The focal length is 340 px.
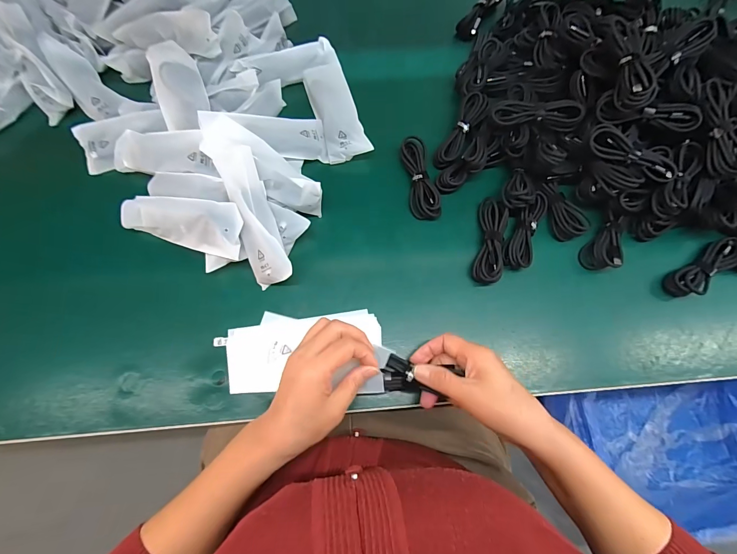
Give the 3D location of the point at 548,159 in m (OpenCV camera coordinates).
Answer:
(0.209, -0.136, 0.391)

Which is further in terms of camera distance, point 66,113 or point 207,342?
point 66,113

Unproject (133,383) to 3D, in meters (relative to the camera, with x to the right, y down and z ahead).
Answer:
(-0.256, 0.115, 0.366)

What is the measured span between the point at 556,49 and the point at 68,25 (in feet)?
2.197

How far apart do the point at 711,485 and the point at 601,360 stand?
1130 millimetres

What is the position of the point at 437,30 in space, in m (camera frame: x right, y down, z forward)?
(0.113, -0.402, 0.549)

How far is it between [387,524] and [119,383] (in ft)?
1.065

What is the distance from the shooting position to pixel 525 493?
0.413 meters

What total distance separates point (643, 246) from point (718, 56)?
0.793 feet

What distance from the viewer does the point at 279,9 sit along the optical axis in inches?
20.35

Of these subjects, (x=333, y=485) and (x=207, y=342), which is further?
(x=207, y=342)

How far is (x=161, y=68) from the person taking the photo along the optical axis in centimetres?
43.7

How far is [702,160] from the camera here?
413 mm

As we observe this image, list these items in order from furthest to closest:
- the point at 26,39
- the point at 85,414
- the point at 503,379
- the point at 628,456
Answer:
the point at 628,456, the point at 26,39, the point at 85,414, the point at 503,379

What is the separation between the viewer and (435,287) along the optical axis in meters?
0.416

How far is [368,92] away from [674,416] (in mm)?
1361

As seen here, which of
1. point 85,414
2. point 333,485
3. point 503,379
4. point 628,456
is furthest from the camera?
point 628,456

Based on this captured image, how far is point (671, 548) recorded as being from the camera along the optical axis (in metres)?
0.272

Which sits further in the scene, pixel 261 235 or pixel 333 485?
pixel 261 235

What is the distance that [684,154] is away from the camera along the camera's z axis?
424 millimetres

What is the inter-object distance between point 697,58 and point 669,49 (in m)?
0.074

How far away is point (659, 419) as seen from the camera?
3.561ft

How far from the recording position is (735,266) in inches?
16.46
